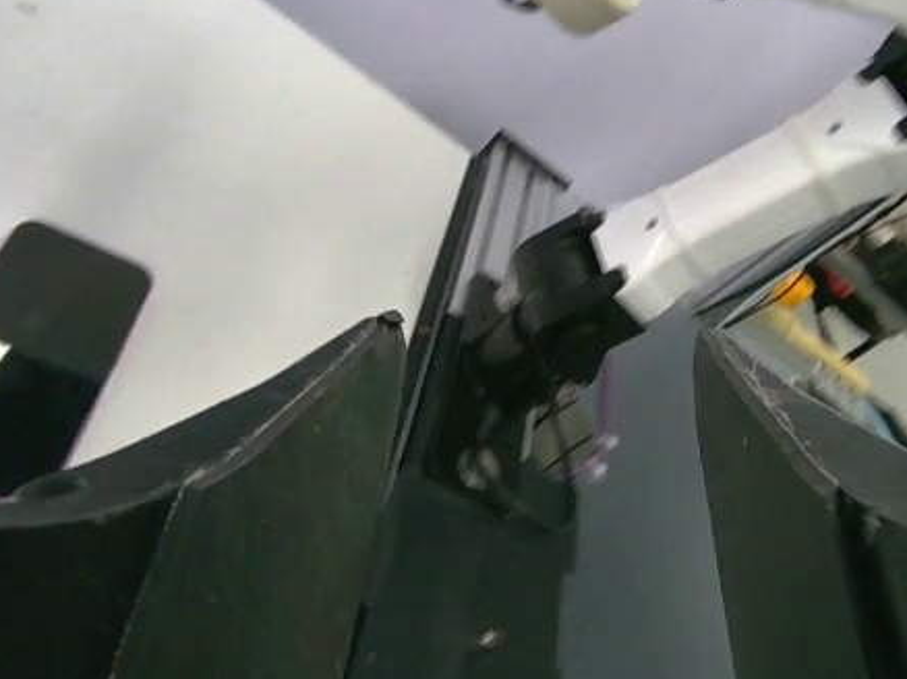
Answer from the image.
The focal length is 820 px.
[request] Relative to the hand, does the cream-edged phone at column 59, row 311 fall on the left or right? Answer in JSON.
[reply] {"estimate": "left"}
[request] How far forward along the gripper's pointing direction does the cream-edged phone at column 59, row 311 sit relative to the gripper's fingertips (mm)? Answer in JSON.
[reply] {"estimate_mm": 145}
